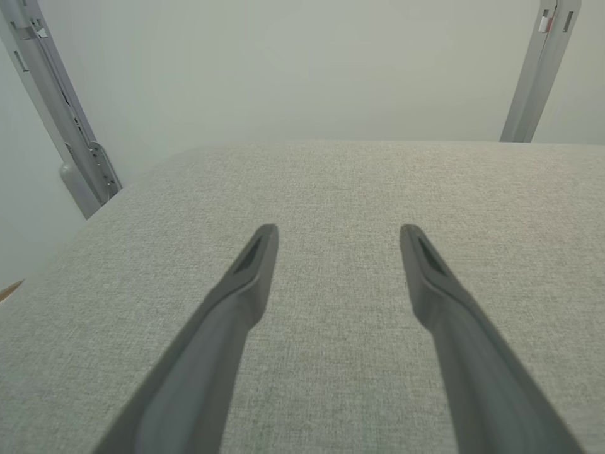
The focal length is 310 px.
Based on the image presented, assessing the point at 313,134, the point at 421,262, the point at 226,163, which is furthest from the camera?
the point at 313,134

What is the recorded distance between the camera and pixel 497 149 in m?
0.348

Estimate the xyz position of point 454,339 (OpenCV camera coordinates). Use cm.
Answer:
(3.4, 2.5, 6.7)

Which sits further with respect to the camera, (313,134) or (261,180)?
(313,134)

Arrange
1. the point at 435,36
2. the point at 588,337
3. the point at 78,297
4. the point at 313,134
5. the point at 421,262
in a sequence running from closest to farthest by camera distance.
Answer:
the point at 421,262 < the point at 588,337 < the point at 78,297 < the point at 435,36 < the point at 313,134

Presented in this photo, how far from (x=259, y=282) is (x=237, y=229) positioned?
0.580 ft

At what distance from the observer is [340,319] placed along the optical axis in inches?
7.15

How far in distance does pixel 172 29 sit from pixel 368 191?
0.557 m

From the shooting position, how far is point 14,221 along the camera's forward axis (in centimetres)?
54.0

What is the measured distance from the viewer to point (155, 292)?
0.703 feet

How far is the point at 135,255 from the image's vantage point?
9.78 inches

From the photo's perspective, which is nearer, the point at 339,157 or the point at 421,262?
the point at 421,262

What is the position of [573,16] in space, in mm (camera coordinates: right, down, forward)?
(490, -382, 490)

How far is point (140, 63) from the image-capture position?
24.95 inches

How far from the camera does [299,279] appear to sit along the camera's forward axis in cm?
20.7

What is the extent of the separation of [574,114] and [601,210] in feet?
1.761

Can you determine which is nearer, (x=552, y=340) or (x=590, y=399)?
(x=590, y=399)

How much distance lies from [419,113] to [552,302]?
0.550m

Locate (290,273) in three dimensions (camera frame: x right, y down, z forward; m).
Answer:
(-0.008, 0.032, 0.212)

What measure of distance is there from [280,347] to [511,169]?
0.286 m

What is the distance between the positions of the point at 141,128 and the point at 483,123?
2.517 feet

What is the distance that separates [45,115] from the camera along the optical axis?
0.592 m

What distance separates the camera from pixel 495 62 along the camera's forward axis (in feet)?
1.820
